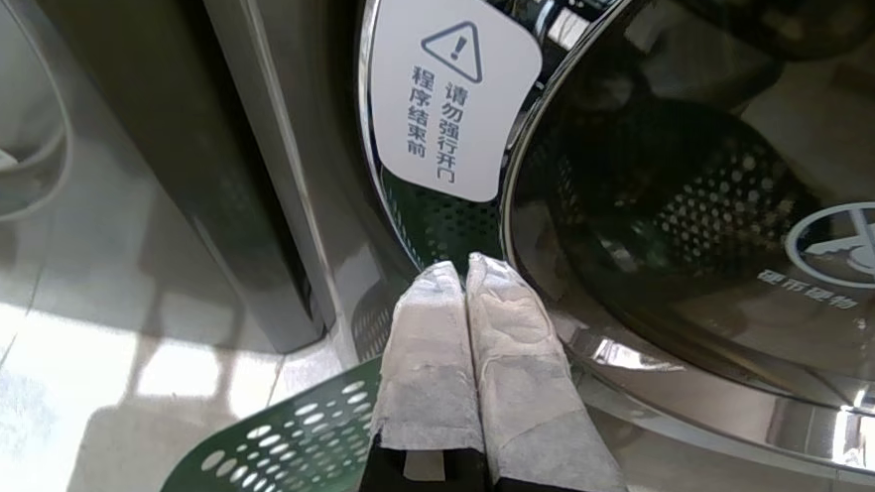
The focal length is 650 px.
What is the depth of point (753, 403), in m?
0.385
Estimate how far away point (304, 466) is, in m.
0.625
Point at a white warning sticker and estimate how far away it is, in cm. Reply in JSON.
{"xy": [453, 53], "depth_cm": 20.9}
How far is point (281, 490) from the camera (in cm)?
64.2
